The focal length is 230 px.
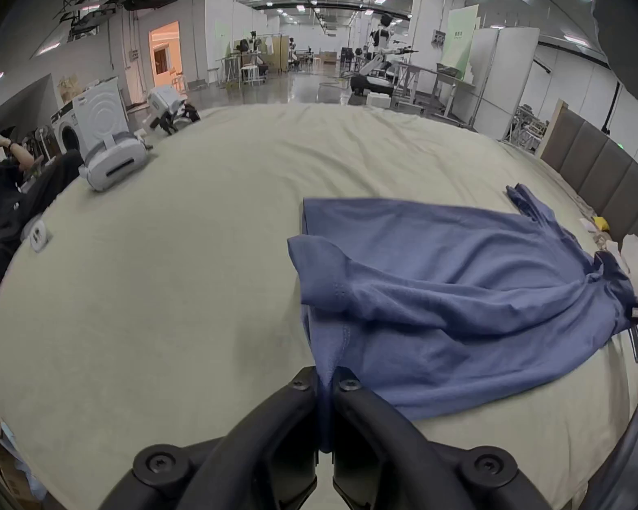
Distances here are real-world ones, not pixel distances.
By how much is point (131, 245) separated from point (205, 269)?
14.8 cm

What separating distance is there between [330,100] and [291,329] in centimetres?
365.9

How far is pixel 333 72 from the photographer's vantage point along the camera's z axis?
15.915 feet

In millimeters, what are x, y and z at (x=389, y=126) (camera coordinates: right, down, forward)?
(212, -397, 616)

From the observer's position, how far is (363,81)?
293.9 cm

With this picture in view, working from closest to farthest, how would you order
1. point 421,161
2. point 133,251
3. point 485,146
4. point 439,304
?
1. point 439,304
2. point 133,251
3. point 421,161
4. point 485,146

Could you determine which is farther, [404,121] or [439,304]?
[404,121]

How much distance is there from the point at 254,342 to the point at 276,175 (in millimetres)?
281

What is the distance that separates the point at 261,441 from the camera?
5.3 cm

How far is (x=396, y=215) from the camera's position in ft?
0.951

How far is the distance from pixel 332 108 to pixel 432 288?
0.767m

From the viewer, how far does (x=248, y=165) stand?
39.6cm

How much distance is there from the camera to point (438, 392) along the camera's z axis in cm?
14.6

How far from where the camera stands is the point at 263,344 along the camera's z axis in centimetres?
18.9

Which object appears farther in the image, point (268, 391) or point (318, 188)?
point (318, 188)

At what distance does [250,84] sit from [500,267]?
18.310 feet

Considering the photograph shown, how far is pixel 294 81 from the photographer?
411.7cm

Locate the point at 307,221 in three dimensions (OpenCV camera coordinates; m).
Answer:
(-0.014, -0.042, 0.284)

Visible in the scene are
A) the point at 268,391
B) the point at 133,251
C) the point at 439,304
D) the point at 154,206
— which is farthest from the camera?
the point at 154,206

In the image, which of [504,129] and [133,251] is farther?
[504,129]

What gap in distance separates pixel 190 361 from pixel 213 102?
4.447 meters

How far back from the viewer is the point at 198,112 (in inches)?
29.19

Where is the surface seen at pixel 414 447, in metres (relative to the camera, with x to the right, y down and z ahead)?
(0.028, 0.056, 0.047)
